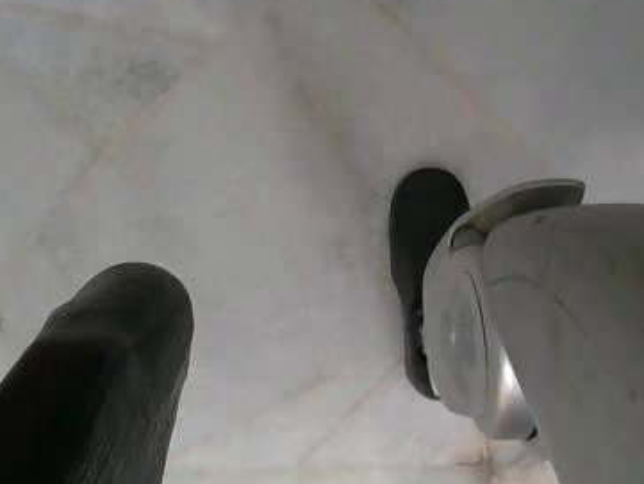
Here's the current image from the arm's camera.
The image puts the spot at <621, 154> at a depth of 571 millimetres.
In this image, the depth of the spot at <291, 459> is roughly 602 millimetres.
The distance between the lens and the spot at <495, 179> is 575 millimetres.
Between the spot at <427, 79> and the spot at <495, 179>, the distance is 96 millimetres.
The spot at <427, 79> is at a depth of 571 millimetres.
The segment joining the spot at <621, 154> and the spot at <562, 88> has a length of 72 millimetres.
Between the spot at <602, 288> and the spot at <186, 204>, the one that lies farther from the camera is the spot at <186, 204>.
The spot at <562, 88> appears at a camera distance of 567 millimetres.
